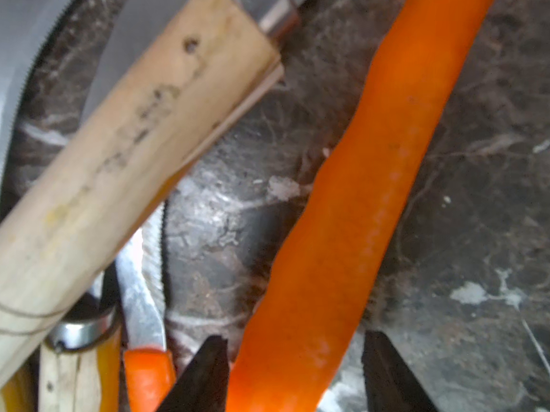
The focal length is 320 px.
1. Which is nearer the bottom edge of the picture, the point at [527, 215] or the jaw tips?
the jaw tips
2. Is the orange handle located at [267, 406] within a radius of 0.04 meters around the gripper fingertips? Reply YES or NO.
YES
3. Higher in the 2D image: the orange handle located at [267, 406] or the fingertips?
the fingertips
